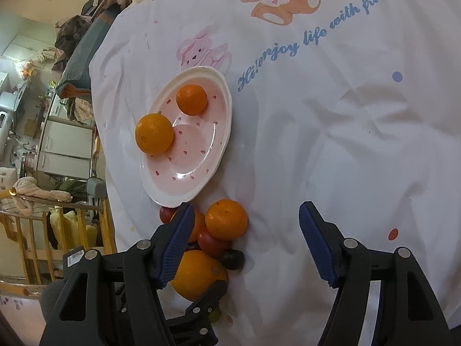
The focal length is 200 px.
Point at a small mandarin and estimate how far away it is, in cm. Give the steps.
Position in the image: (191, 99)
Opposite edges: (191, 83), (191, 116)
Size in pixels = 116 − 83 = 33 px
Actual size ≈ 4.3 cm
Depth = focal length × actual size / size in pixels = 200 × 4.3 / 33 = 26.1 cm
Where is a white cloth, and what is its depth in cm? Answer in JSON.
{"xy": [365, 134], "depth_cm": 14.8}
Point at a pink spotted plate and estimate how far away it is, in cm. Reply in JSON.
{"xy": [191, 176], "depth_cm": 25.2}
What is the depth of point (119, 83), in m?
0.415
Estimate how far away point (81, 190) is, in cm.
165.3
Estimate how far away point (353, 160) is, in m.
0.151
